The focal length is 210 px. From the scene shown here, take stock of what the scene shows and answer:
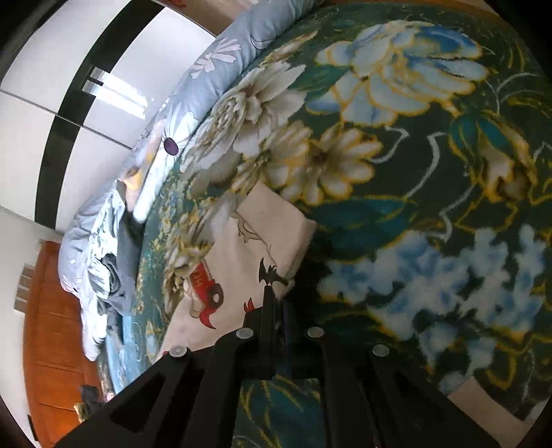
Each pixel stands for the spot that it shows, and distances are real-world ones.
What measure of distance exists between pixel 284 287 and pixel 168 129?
0.404 metres

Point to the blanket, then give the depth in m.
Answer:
(396, 192), 0.105 m

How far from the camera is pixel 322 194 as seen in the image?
0.458 ft

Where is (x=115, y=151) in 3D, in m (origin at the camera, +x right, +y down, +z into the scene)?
(-1.202, -0.650, 1.159)

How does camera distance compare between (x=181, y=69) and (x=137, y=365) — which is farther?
(x=181, y=69)

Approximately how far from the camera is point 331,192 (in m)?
0.136

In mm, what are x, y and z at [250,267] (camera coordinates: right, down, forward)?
(-18, 22, 155)

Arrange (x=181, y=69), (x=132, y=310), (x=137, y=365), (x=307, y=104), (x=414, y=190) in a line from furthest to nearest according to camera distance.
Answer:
(x=181, y=69) > (x=132, y=310) > (x=137, y=365) > (x=307, y=104) > (x=414, y=190)

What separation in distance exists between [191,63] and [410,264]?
1.646m

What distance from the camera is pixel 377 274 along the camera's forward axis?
0.102 meters

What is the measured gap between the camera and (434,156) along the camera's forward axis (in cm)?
9.1

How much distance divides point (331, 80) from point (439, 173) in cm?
14.5

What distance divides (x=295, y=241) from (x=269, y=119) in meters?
0.155

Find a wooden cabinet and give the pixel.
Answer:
[51, 344]

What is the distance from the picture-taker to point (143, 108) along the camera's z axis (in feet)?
3.506

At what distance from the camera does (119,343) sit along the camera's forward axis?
0.401 metres

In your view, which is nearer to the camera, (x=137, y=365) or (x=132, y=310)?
(x=137, y=365)

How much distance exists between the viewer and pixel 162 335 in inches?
9.46

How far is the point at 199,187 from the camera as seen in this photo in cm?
26.7
